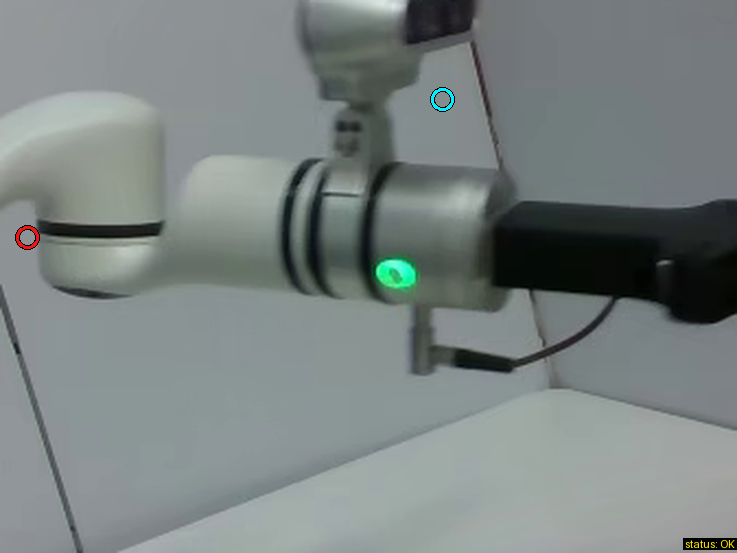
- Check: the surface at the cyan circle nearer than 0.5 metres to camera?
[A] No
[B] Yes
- [A]
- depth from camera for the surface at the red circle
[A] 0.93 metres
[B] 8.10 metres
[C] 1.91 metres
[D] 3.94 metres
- [A]
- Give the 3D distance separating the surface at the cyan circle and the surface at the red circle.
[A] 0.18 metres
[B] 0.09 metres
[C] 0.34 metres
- [C]
